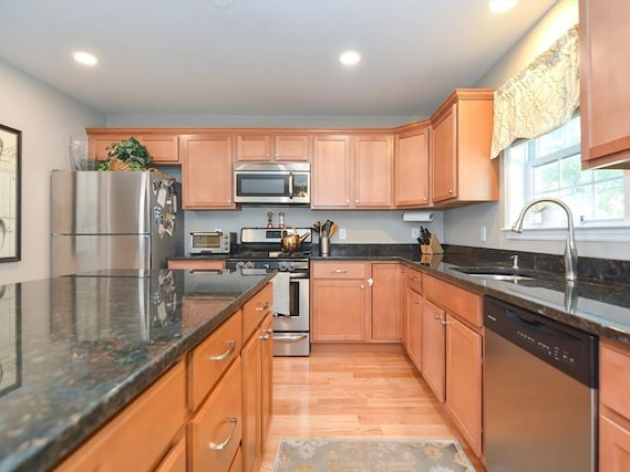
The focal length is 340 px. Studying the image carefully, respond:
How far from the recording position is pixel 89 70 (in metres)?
2.78

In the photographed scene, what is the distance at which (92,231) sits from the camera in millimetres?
3024

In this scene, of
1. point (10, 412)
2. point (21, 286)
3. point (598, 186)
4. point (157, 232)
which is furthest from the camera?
point (157, 232)

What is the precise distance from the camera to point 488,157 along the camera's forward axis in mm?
2430

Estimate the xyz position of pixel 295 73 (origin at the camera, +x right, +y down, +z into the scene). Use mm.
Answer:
(-158, -1333, 2755)

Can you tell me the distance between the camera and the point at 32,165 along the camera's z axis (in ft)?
9.52

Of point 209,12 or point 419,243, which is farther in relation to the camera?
point 419,243

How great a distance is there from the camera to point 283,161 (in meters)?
3.47

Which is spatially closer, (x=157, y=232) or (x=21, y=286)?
(x=21, y=286)

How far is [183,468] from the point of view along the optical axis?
704 mm

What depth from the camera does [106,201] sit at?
3.01 meters

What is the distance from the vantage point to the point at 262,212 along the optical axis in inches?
149

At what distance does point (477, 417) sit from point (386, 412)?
730mm

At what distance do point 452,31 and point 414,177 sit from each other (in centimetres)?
132

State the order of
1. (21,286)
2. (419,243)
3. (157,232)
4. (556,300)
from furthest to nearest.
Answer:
(419,243) > (157,232) > (21,286) > (556,300)

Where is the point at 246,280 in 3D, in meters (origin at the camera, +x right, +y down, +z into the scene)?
(-0.28, 0.18, 1.41)

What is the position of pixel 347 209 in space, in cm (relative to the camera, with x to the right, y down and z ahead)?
(35, -28, 354)

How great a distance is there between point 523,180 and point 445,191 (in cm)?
57

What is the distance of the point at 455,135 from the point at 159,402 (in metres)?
2.53

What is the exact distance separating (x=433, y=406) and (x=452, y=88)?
2.66 m

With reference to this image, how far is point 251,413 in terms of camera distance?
1.34 metres

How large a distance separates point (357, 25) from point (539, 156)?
1444 mm

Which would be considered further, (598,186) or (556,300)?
(598,186)
